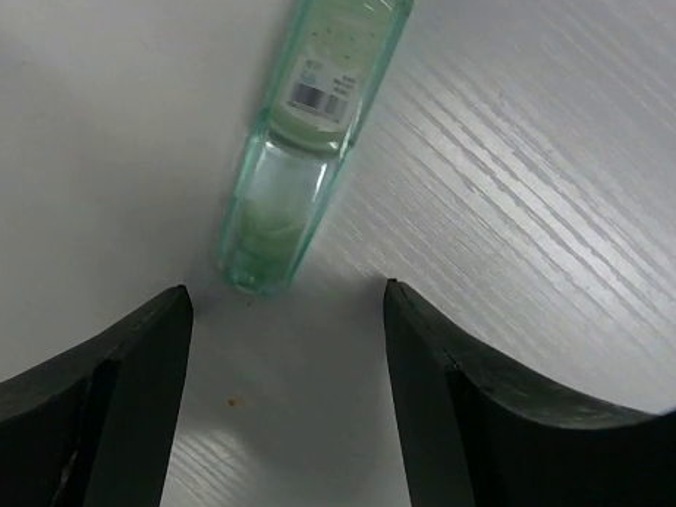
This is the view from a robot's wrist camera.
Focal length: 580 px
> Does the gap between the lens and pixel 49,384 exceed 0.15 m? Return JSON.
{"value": false}
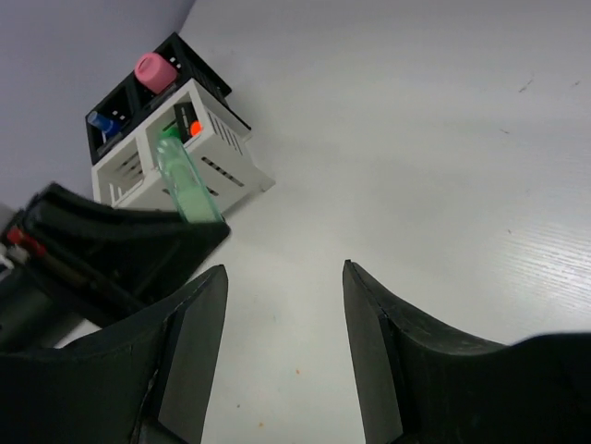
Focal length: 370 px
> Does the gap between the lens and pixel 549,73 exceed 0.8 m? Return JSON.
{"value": false}
